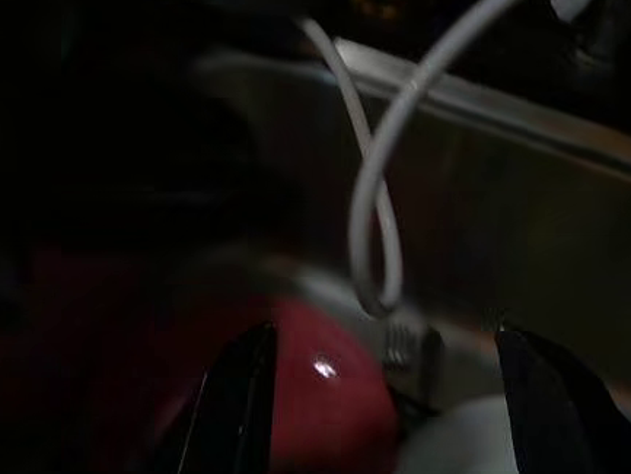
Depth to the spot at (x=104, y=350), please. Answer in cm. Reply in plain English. 39.2 centimeters, roughly.
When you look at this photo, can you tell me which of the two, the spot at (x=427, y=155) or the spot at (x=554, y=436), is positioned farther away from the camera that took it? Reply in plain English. It would be the spot at (x=427, y=155).
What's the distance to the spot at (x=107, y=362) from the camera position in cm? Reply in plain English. Depth: 39.1 centimeters.
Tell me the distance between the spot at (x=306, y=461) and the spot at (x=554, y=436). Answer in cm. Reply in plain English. About 31.0 centimeters.
